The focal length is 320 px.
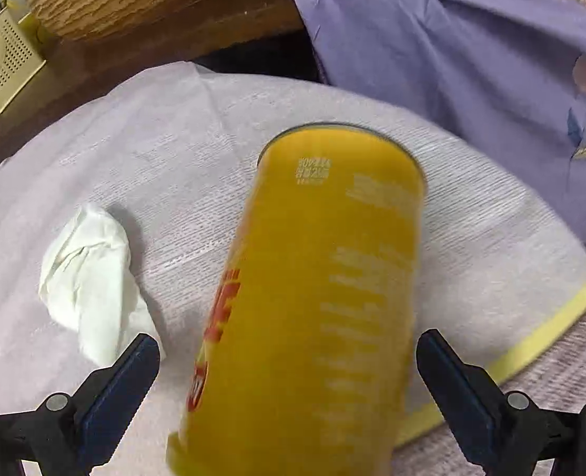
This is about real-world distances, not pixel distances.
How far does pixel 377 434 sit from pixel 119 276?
131 mm

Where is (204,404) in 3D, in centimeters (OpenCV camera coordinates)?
(-2.1, 4.0, 6.9)

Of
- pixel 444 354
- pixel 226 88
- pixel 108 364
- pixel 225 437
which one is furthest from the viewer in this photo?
pixel 226 88

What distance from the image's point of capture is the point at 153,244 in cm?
16.5

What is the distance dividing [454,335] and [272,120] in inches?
6.10

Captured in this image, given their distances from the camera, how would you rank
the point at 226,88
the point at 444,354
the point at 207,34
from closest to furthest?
the point at 444,354 < the point at 226,88 < the point at 207,34

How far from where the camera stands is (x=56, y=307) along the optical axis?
138mm

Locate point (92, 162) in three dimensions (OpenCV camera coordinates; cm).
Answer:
(-15.0, -5.8, 20.5)

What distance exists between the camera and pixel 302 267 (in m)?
0.078

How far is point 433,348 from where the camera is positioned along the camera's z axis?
0.308 feet

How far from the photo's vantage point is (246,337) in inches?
2.87

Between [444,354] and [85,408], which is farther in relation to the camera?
[444,354]

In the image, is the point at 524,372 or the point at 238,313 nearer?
the point at 238,313

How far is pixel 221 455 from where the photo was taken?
60 mm

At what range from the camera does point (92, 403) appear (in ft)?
0.212

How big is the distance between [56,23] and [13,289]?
0.348m

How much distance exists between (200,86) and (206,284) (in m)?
0.151

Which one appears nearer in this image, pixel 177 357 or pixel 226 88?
pixel 177 357

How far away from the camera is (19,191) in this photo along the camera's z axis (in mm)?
214

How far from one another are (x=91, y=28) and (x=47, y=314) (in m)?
0.353

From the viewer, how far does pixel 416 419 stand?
11.0 centimetres

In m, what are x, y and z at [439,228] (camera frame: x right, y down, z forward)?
(0.070, -0.005, 0.144)

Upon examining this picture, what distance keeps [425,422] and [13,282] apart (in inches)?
10.79
